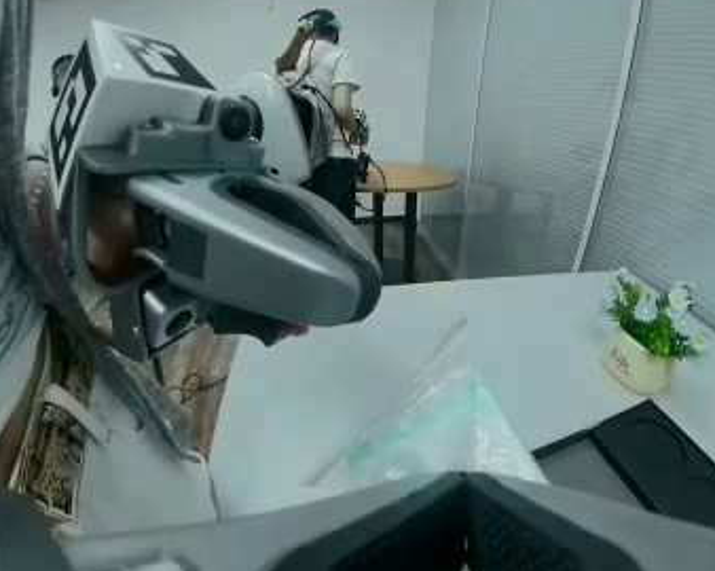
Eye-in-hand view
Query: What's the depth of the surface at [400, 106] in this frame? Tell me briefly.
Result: The distance from the camera to the surface at [400, 106] is 271 centimetres.
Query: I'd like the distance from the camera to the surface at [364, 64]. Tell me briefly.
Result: The z-distance from the camera to the surface at [364, 64] is 256 centimetres.
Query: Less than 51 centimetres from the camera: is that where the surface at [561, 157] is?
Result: no
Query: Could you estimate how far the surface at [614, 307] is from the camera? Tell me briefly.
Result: The estimated depth of the surface at [614, 307] from the camera is 39 centimetres.
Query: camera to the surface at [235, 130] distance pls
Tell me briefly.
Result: The surface at [235, 130] sits 17 centimetres from the camera.
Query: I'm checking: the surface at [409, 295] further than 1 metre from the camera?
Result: no
